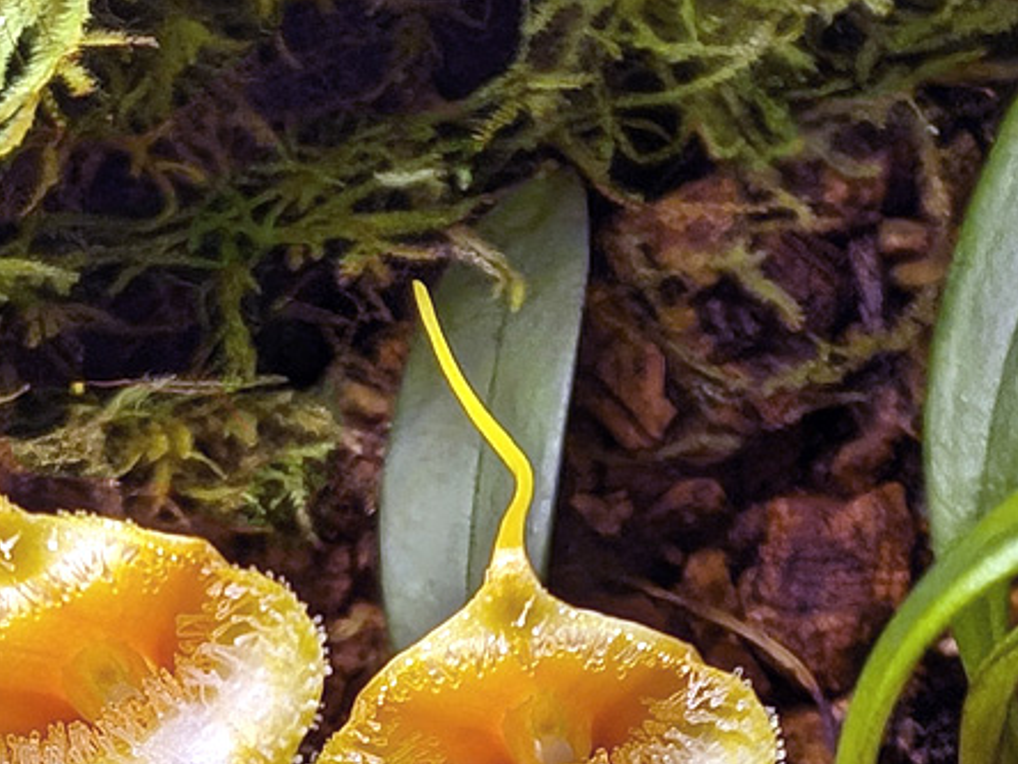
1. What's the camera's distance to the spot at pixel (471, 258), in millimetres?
Depth: 104 mm.
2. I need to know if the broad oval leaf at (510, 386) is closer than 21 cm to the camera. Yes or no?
yes
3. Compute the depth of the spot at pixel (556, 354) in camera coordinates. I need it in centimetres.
Close to 10 cm.
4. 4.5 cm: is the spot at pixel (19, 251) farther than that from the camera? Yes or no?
yes
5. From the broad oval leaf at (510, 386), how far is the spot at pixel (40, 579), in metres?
About 0.03 m.
